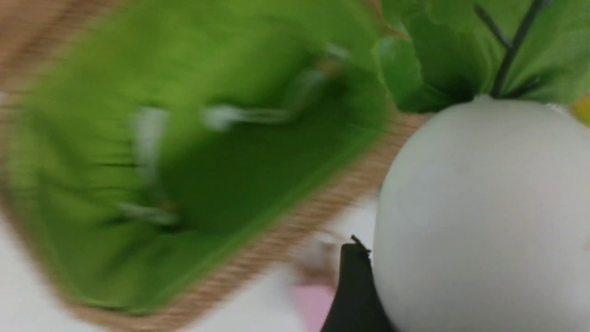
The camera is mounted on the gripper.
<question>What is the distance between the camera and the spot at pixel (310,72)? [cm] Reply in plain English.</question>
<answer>Approximately 31.3 centimeters.</answer>
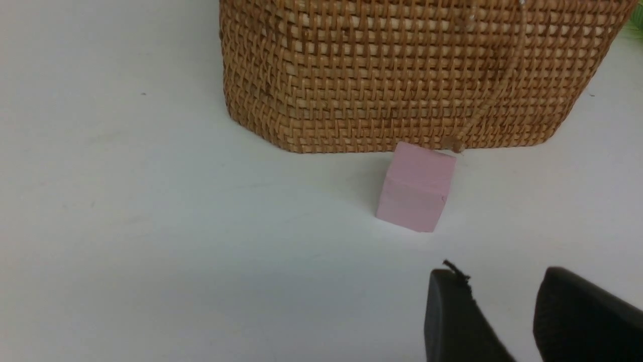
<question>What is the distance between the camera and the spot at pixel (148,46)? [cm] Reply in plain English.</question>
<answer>Approximately 37.7 centimeters.</answer>
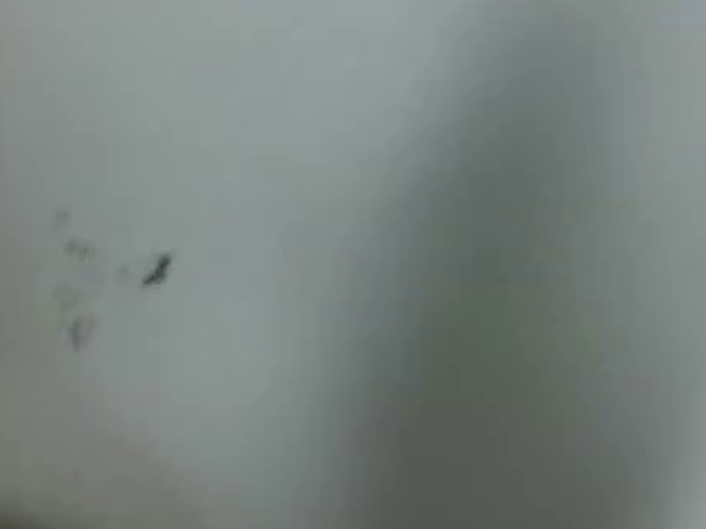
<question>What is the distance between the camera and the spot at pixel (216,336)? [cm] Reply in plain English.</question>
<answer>Approximately 18.3 centimeters.</answer>
